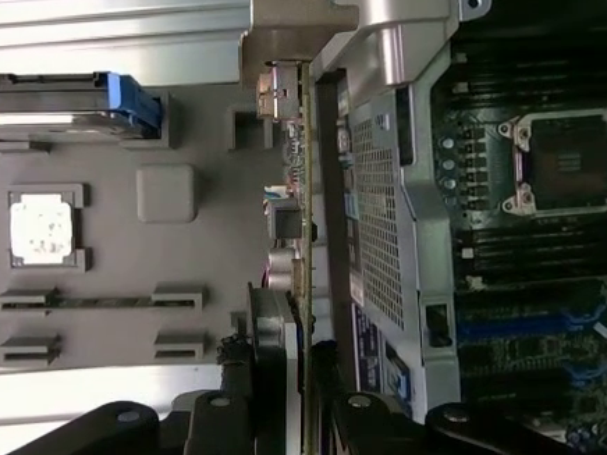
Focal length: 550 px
How far away from the viewer does the spot at x=258, y=365 sit? No need to be exact.
=> Roughly 14 cm
Of the spot at x=48, y=132 and the spot at x=57, y=262, is the latter farther from the camera?
=> Yes
The spot at x=185, y=230 is how far from the camera? No need to be exact.
=> Roughly 40 cm
How far is the spot at x=510, y=394 from me, looking through this camera? No need to be exact.
=> Roughly 43 cm
